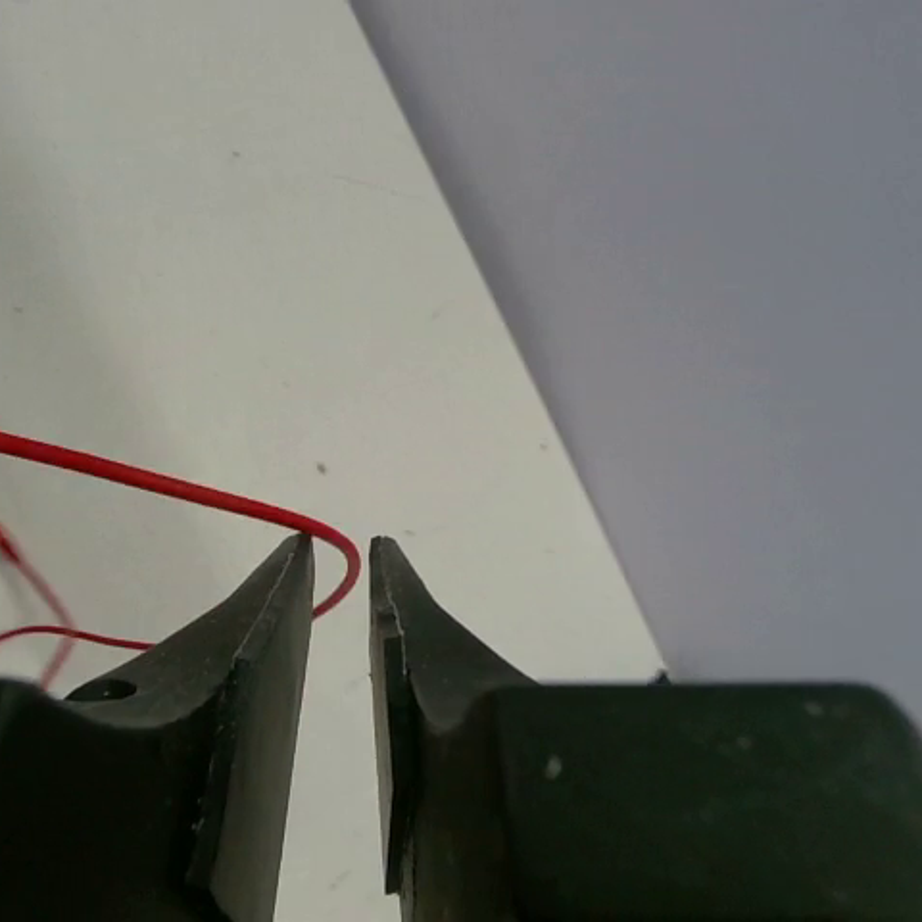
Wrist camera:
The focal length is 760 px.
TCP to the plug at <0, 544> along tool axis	10.8 cm
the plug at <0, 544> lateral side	Left
